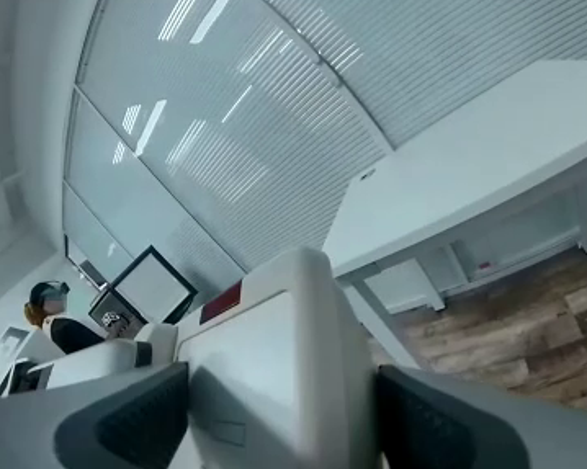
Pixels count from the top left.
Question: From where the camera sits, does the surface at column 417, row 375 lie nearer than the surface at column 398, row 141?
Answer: Yes.

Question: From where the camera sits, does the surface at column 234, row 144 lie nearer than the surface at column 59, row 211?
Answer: Yes.

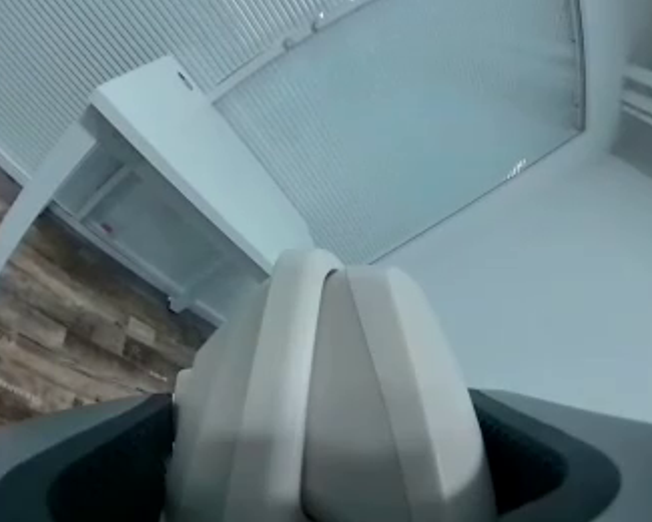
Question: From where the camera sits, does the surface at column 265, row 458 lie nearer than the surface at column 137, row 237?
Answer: Yes.

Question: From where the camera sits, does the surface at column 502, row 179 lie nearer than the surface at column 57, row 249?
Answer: No.

